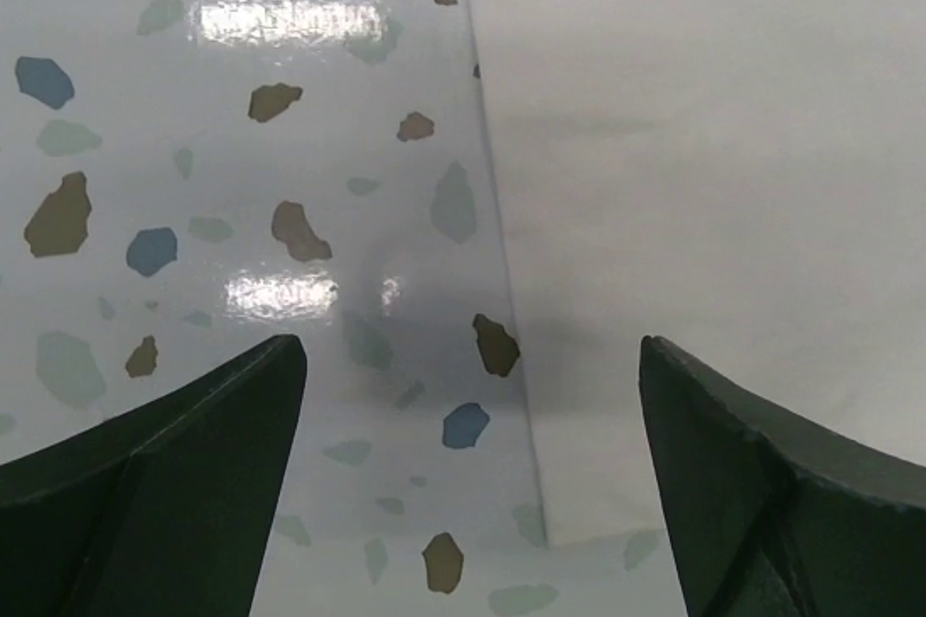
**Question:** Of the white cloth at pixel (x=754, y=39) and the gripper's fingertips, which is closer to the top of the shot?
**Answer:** the white cloth at pixel (x=754, y=39)

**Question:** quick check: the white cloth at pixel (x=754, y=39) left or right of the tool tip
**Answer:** right

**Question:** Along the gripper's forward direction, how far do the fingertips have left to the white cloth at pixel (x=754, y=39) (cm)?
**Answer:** approx. 7.4 cm

